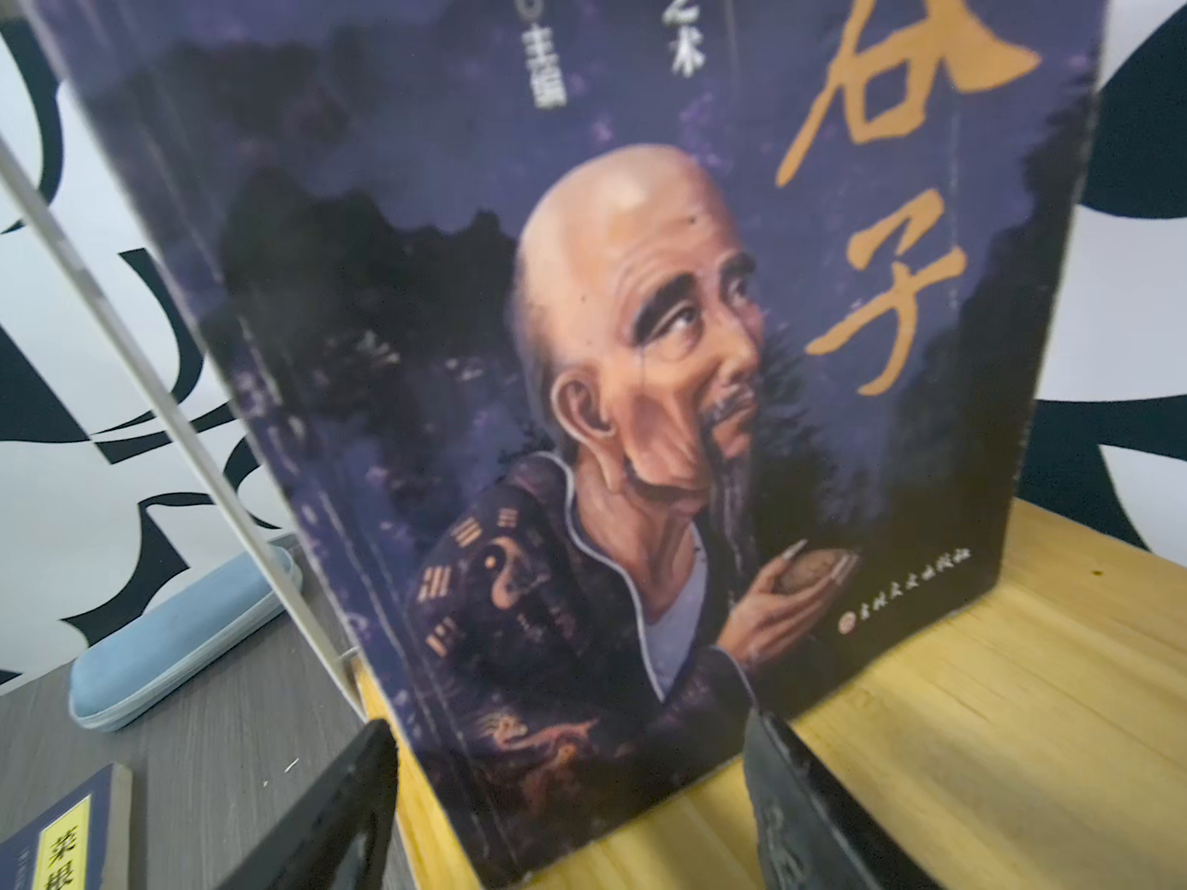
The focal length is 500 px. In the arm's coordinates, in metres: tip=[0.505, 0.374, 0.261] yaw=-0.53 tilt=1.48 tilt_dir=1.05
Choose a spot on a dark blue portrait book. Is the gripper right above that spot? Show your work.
Dark blue portrait book: pixel (665, 386)
Spot straight below the gripper: (571, 736)
Gap right in the picture ~ 0.024 m
Gap up in the picture ~ 0.022 m
Picture right, in the arm's axes = (cos(yaw), sin(yaw)) = (cos(-0.53), sin(-0.53)) = (0.863, -0.506)
Picture up, in the arm's axes = (-sin(yaw), cos(yaw)) = (0.506, 0.863)
Move = gap right * picture right + gap up * picture up = 0.024 * (0.863, -0.506) + 0.022 * (0.506, 0.863) = (0.032, 0.007) m
New position = tip + move = (0.505, 0.374) + (0.032, 0.007) = (0.537, 0.381) m
Distance to move = sqrt(0.032**2 + 0.007**2) = 0.033 m
Lined up (within 0.02 m)? 0.033 >= 0.02, so no
